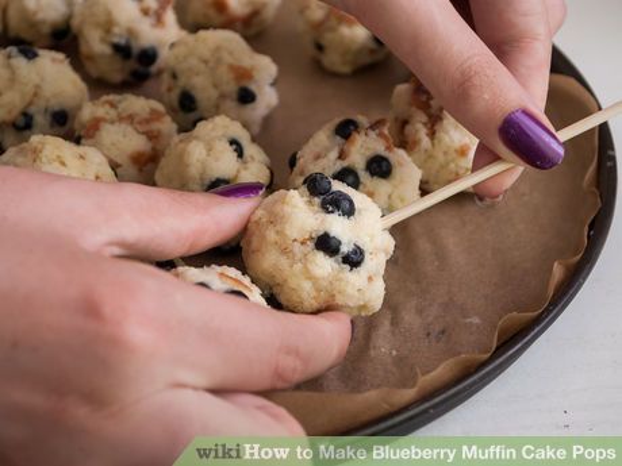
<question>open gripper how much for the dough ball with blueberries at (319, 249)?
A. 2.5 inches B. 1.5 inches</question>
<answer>B. 1.5 inches</answer>
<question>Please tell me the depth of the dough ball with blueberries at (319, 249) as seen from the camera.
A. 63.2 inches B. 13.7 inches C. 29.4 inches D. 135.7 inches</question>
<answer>B. 13.7 inches</answer>
